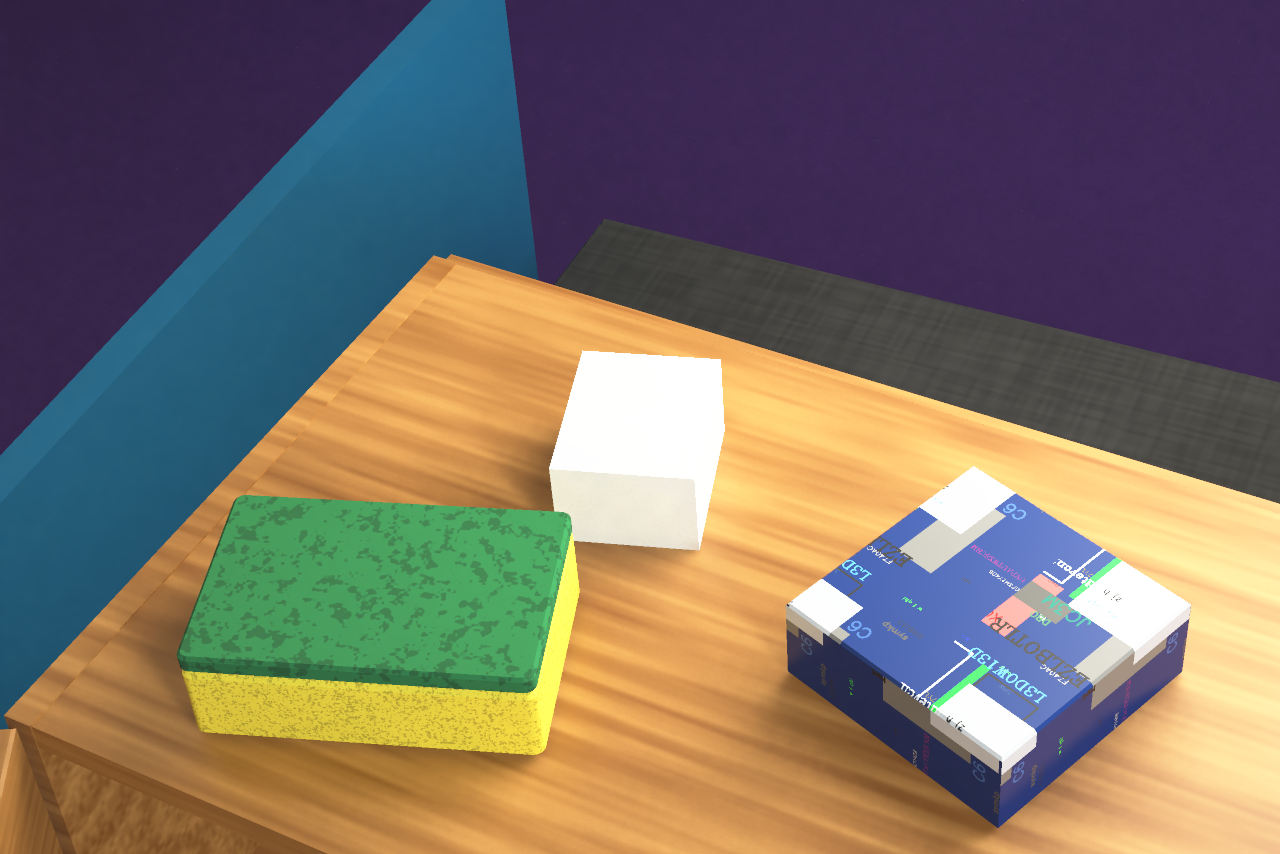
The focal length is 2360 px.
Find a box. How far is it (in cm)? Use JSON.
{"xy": [986, 642], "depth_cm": 61.7}
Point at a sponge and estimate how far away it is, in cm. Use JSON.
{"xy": [383, 624], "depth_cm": 63.1}
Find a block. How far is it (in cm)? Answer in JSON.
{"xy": [639, 449], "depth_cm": 68.0}
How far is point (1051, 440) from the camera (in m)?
0.713
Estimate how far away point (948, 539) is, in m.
0.646
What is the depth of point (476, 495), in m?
0.712
